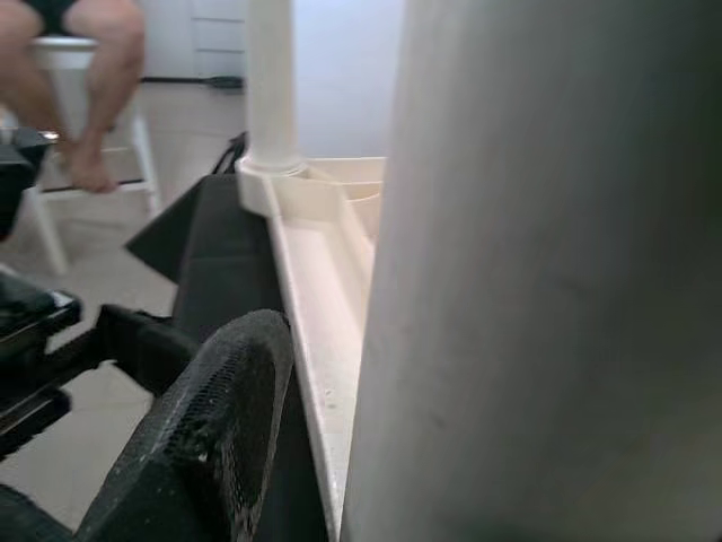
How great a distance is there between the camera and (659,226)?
40 mm

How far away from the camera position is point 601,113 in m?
0.037

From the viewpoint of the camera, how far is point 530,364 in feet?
0.166

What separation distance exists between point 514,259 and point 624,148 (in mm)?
14

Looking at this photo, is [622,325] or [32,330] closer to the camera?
[622,325]

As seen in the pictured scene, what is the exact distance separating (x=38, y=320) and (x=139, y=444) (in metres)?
0.152

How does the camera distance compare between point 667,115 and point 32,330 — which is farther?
point 32,330

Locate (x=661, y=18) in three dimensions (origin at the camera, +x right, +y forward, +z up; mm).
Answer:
(21, 32, 18)

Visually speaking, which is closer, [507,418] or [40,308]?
[507,418]

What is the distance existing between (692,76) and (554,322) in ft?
0.088

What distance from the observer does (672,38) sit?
32 mm

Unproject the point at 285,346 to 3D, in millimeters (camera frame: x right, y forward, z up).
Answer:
(-15, 89, -16)

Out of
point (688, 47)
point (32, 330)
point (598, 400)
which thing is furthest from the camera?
point (32, 330)

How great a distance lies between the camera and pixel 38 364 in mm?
178

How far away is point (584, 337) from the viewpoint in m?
0.052

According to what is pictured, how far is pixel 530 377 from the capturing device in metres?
0.047

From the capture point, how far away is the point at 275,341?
0.085m

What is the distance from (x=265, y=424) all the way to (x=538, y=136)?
58 mm

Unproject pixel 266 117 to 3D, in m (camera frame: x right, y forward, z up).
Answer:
(-0.077, 0.371, 0.121)

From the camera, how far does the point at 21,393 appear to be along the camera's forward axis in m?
0.173

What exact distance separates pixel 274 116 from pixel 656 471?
36.9 cm

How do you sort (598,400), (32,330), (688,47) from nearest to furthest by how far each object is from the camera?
(688,47)
(598,400)
(32,330)
